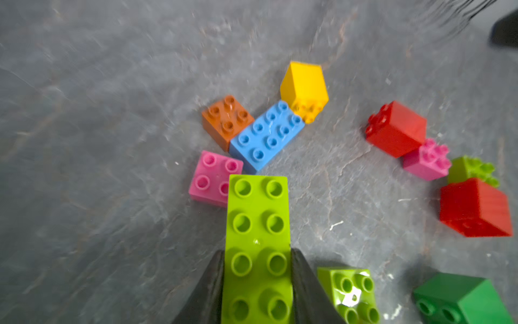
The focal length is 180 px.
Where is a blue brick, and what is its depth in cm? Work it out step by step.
Position in the image: (263, 138)
Edge pixels: (253, 123), (279, 151)
Size in pixels = sqrt((279 - 253)**2 + (151 - 123)**2) = 38 px
Real size ~ 3.0 cm
Distance = focal length * real size / size in pixels = 180 * 3.0 / 38 = 14.2 cm
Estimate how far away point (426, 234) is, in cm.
17.2
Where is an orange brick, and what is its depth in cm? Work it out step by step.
Position in the image: (227, 118)
Edge pixels: (212, 105), (238, 133)
Size in pixels = sqrt((238 - 212)**2 + (133 - 105)**2) = 38 px
Real size ~ 2.9 cm
Distance = focal length * real size / size in pixels = 180 * 2.9 / 38 = 13.7 cm
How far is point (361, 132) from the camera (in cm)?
20.0
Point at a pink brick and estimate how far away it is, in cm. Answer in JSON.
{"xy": [216, 166], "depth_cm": 13.1}
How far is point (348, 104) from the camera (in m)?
0.211
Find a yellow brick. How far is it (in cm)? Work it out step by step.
Position in the image: (303, 85)
Edge pixels: (295, 114), (316, 65)
Size in pixels = sqrt((316 - 295)**2 + (114 - 65)**2) = 53 px
Real size ~ 5.1 cm
Distance = focal length * real size / size in pixels = 180 * 5.1 / 53 = 17.3 cm
